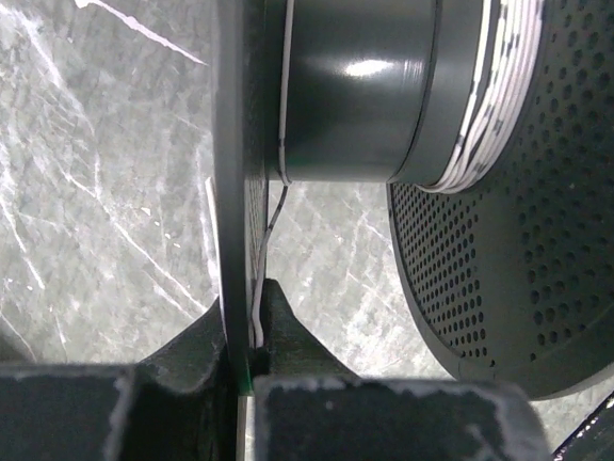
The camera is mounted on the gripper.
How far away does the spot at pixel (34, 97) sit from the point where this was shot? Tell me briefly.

The spot at pixel (34, 97) appears at a camera distance of 11.3 in.

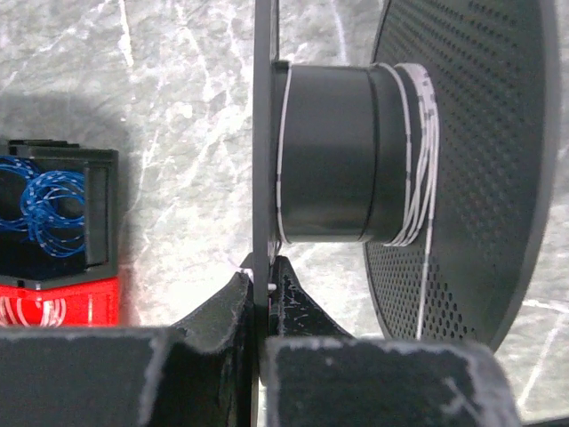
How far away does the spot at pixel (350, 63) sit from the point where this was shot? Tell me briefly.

The spot at pixel (350, 63) appears at a camera distance of 12.9 in.

